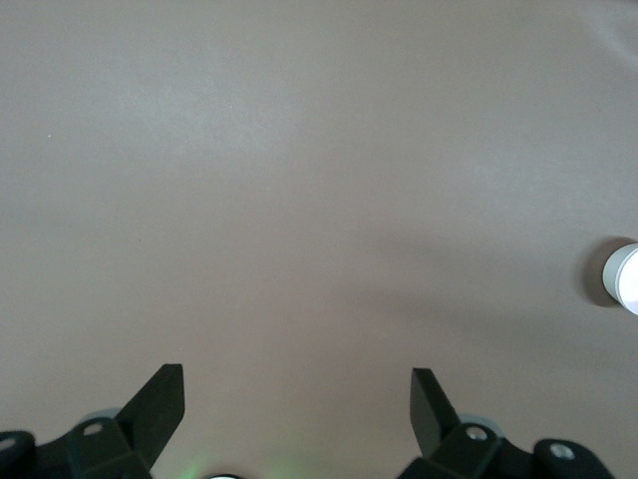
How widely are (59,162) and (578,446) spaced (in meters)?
0.718

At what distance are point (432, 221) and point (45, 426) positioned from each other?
0.758 m

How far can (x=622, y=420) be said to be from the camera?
67.7 cm

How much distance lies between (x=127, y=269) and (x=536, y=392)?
0.729 meters

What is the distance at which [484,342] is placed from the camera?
654 millimetres

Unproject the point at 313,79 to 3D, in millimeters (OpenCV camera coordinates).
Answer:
(-13, -249, 583)

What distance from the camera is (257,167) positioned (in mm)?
604

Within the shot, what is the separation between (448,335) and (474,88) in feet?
1.307

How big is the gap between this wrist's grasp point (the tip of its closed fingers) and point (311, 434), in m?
0.587

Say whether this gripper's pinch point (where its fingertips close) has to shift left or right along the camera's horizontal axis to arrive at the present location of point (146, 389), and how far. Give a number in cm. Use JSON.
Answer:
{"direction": "left", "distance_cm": 4.8}

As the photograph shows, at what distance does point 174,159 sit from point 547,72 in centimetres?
58.8

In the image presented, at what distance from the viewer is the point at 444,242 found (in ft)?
2.054

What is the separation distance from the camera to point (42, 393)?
2.188ft

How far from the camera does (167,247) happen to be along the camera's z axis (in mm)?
625

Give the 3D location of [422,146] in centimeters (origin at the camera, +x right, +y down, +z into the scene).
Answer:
(15.6, -15.2, 60.1)

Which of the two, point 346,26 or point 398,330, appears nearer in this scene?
point 346,26

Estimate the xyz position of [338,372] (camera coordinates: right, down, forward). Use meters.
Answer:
(0.028, 0.221, 0.662)

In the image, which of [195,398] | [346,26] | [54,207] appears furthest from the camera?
[195,398]

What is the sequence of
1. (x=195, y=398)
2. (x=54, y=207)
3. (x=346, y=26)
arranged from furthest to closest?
(x=195, y=398) > (x=54, y=207) > (x=346, y=26)

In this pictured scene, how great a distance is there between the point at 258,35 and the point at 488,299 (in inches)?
21.80

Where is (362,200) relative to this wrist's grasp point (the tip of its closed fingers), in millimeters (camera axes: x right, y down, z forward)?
(74, -131, 450)

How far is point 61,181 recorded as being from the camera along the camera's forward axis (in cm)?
60.6

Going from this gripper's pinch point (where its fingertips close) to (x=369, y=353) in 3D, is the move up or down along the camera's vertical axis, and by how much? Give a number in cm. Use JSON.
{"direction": "down", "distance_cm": 12.5}

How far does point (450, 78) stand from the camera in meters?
0.584

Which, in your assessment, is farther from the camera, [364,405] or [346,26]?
[364,405]

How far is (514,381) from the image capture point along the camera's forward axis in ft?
2.182

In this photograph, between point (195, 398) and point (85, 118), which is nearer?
point (85, 118)
